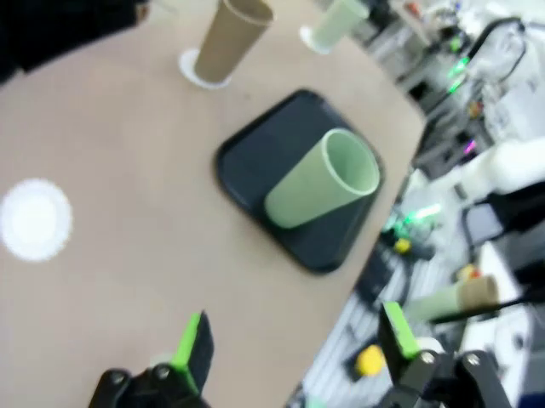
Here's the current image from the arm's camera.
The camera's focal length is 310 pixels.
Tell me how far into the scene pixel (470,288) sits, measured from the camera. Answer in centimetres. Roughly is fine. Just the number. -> 60
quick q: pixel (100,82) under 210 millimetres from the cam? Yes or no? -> no
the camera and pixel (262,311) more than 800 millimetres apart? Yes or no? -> no
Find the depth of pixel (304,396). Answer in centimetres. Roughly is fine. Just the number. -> 51
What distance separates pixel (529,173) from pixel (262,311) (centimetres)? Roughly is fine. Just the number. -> 74
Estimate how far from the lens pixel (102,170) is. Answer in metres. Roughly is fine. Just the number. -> 0.36
